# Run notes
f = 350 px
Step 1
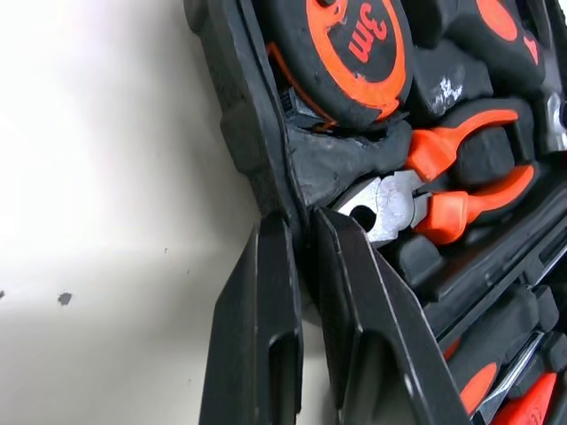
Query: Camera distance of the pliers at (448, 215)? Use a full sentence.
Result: In camera coordinates, the pliers at (448, 215) have a depth of 0.131 meters.
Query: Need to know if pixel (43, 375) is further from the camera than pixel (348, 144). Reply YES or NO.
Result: NO.
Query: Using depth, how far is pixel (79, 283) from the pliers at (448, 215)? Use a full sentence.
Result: The actual distance between pixel (79, 283) and the pliers at (448, 215) is close to 0.123 meters.
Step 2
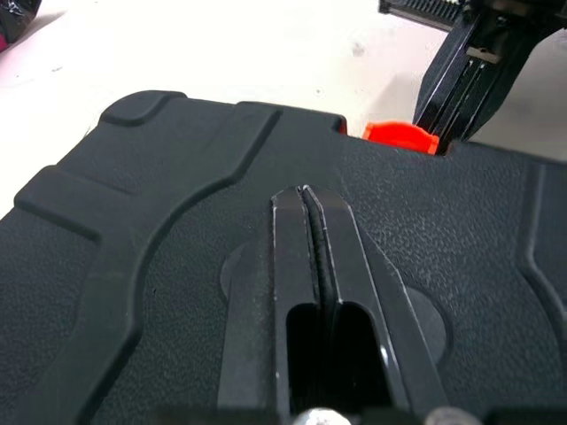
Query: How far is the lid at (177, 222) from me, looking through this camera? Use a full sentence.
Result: The distance from the camera to the lid at (177, 222) is 0.112 meters.
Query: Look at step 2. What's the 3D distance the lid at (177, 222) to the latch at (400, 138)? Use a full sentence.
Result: A string stretched from the lid at (177, 222) to the latch at (400, 138) would measure 0.088 meters.
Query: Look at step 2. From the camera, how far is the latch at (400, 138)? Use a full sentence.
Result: The distance from the camera to the latch at (400, 138) is 0.134 meters.
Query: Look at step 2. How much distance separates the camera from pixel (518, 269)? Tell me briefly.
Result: Pixel (518, 269) lies at roughly 0.090 meters from the camera.
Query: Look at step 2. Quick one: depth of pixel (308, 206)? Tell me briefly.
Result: The distance from the camera to pixel (308, 206) is 0.082 meters.
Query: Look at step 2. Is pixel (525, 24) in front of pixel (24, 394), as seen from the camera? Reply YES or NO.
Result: NO.
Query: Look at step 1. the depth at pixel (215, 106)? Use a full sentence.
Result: The distance between the camera and pixel (215, 106) comes out to 0.103 meters.
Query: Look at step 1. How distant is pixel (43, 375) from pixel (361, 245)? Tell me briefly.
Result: The 3D distance between pixel (361, 245) and pixel (43, 375) comes to 0.081 meters.
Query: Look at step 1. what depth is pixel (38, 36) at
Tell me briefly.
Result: Pixel (38, 36) lies at roughly 0.087 meters from the camera.
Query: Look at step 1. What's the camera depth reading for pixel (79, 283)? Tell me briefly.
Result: Along the camera's viewing axis, pixel (79, 283) is 0.087 meters out.
